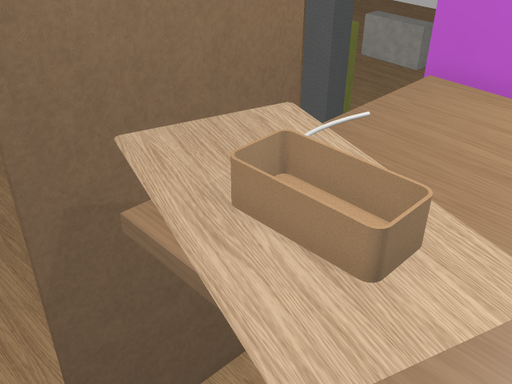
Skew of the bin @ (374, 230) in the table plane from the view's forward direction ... 45 deg
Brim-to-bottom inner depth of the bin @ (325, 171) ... 60 millimeters
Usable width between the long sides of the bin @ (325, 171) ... 94 millimeters
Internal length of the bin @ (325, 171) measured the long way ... 201 millimeters
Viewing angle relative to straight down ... 58 deg
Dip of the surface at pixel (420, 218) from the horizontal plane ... 90 deg
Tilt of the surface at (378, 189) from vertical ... 0 deg
